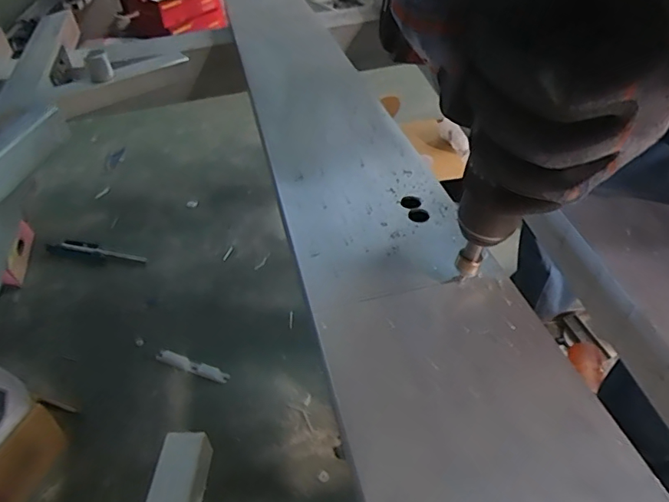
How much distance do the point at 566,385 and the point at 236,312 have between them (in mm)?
952

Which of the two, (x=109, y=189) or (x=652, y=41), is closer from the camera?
(x=652, y=41)

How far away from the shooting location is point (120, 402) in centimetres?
101.6

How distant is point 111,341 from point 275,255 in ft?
1.44

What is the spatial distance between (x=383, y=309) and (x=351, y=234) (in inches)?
3.53

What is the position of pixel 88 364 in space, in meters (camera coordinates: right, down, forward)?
(-0.533, 0.245, 1.070)

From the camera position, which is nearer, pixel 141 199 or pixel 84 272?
pixel 84 272

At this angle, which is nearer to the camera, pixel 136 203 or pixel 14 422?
pixel 14 422

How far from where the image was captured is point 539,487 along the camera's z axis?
26.3cm

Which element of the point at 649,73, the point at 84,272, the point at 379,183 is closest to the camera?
the point at 649,73

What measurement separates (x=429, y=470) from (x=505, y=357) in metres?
0.09

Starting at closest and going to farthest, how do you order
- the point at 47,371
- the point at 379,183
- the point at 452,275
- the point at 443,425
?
the point at 443,425
the point at 452,275
the point at 379,183
the point at 47,371

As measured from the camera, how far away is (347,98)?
1.995 ft

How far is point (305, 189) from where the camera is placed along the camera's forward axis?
47.0cm

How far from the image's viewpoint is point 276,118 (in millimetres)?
571

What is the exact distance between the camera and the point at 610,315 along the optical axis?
0.37 m

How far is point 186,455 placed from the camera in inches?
12.24

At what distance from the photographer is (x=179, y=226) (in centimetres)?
143.2

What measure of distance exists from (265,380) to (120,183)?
3.044 ft

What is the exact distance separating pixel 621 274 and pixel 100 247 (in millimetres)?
1307

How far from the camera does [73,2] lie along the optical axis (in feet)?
6.92

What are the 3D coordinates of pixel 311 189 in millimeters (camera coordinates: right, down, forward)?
(-22, -58, 470)

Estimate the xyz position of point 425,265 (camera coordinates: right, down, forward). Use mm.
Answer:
(71, 12, 385)
